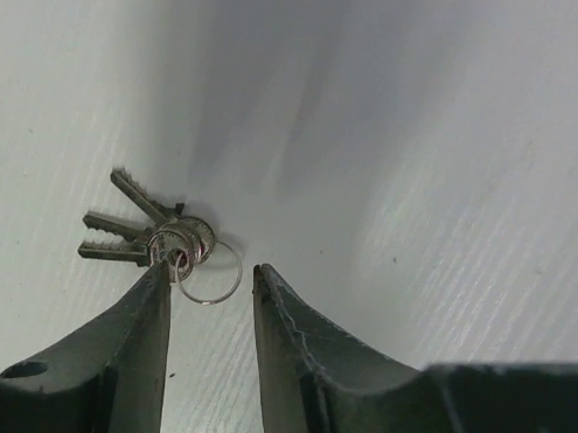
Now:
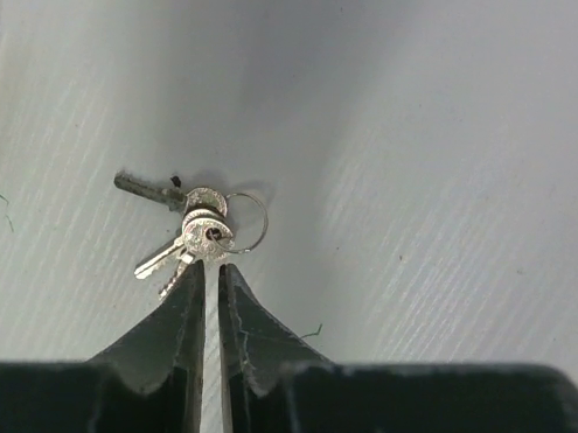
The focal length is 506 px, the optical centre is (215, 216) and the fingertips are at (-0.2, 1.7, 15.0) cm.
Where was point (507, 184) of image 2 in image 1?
[515, 169]
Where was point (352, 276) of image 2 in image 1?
[340, 282]
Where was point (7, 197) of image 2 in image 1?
out of view
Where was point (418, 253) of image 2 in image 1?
[415, 255]
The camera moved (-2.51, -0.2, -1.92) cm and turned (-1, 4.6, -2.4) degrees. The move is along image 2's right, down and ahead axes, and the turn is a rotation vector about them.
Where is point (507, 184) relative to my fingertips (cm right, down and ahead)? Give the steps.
Same point in image 1: (515, 169)
Lens distortion: small
Corrected for the turn = (515, 169) rotated by (1, -4.6, 2.4) degrees = (465, 174)
Disparity in x = 465 - 507 = -42 px
Pixels from centre = 465 - 215 = 250 px
Depth = (focal length × move right - pixels from centre × move ahead) / disparity = (506 × (-2.51) - 250 × (-1.92)) / (-42) = (-1270.06 - (-480)) / (-42) = -790.06 / (-42) = 18.8 cm
Right of the camera = (x - centre x) × depth / focal length = (507 - 215) × 18.8 / 506 = 10.8 cm
Down from the camera = (y - centre y) × depth / focal length = (184 - 216) × 18.8 / 506 = -1.2 cm
Offset = (right, down, depth) - fingertips = (10.8, -1.2, 18.8) - (-0.2, 1.7, 15.0) = (11.0, -2.9, 3.8) cm
Between the fingers? no
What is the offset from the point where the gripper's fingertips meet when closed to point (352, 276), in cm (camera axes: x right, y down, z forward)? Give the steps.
Same point in image 1: (340, 282)
Lens distortion: small
Corrected for the turn = (340, 282) rotated by (1, -4.6, 2.4) degrees = (295, 276)
Disparity in x = 295 - 352 = -57 px
Pixels from centre = 295 - 215 = 80 px
Depth = (focal length × move right - pixels from centre × move ahead) / disparity = (506 × (-2.51) - 80 × (-1.92)) / (-57) = (-1270.06 - (-153.6)) / (-57) = -1116.46 / (-57) = 19.6 cm
Right of the camera = (x - centre x) × depth / focal length = (352 - 215) × 19.6 / 506 = 5.3 cm
Down from the camera = (y - centre y) × depth / focal length = (276 - 216) × 19.6 / 506 = 2.3 cm
Offset = (right, down, depth) - fingertips = (5.3, 2.3, 19.6) - (-0.2, 1.7, 15.0) = (5.5, 0.6, 4.6) cm
Between the fingers? no
